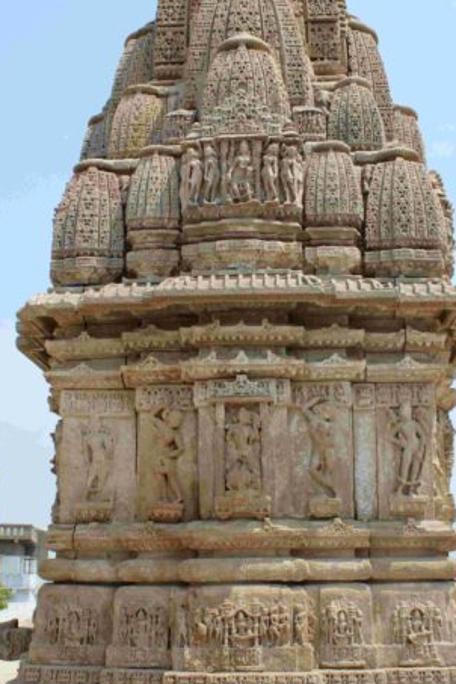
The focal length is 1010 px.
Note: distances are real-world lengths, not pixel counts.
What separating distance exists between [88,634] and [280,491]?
1974 mm

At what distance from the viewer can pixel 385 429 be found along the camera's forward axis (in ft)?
27.9

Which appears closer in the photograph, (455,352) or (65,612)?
(65,612)

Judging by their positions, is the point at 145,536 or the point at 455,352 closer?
the point at 145,536

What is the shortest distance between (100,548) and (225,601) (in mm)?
1267

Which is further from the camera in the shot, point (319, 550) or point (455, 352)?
point (455, 352)

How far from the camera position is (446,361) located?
901 centimetres

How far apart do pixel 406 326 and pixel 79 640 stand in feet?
12.5

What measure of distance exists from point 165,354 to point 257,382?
0.90 meters

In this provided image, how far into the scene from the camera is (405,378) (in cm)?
853

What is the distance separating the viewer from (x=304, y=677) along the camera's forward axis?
25.0ft

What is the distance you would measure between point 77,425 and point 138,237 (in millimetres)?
1762

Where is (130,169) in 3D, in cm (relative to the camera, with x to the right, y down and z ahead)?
(-93, -165, 966)

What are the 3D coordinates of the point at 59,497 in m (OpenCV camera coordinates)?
(-1.46, 1.35, 8.71)

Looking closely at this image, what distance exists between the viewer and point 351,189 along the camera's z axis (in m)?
9.01

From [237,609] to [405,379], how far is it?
94.0 inches

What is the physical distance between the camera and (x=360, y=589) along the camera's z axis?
8007 mm

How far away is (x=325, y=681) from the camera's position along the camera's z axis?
7.71 m

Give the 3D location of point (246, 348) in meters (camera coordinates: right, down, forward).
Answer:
(0.16, 0.05, 8.41)

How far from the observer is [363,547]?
26.9 feet

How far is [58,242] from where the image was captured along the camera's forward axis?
9203mm
